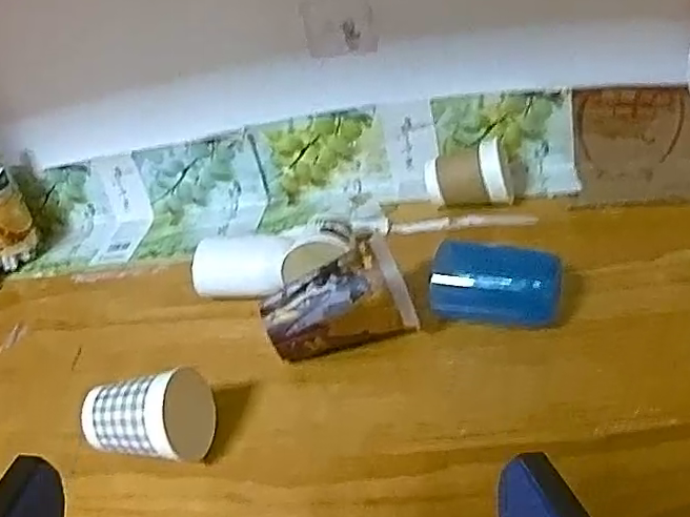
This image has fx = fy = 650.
Input: Determine whether the blue cup @ 481,282 is narrower than 4 inches.
Output: yes
Input: Looking at this picture, how long is the white cup @ 147,415 in inches? A rough figure will do.
Output: 4 inches
